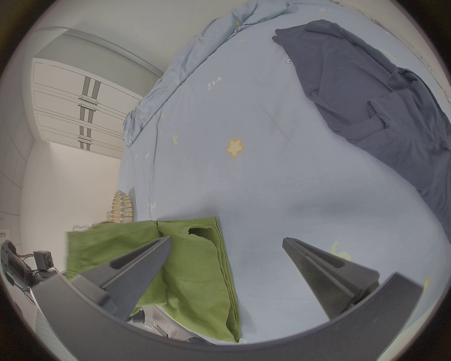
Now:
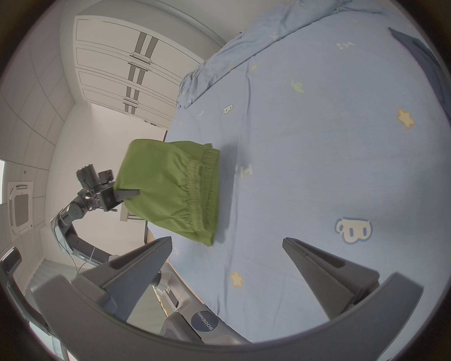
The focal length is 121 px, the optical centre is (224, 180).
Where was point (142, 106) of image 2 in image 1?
[95, 142]
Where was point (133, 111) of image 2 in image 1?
[88, 148]
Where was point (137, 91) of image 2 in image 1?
[89, 129]
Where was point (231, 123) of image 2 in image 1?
[147, 169]
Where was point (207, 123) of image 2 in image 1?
[138, 166]
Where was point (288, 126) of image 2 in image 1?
[167, 173]
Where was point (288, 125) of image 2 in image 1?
[167, 173]
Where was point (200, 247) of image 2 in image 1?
hidden
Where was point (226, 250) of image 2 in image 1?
hidden
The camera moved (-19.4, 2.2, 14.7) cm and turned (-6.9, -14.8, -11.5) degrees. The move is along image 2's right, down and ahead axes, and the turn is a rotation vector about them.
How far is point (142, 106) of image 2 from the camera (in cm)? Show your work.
Match in image 1: (95, 142)
Lens distortion: too large to triangulate
Estimated depth ≈ 143.0 cm
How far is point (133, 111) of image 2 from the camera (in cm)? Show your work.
Match in image 1: (88, 148)
Lens distortion: too large to triangulate
Estimated depth ≈ 154.8 cm
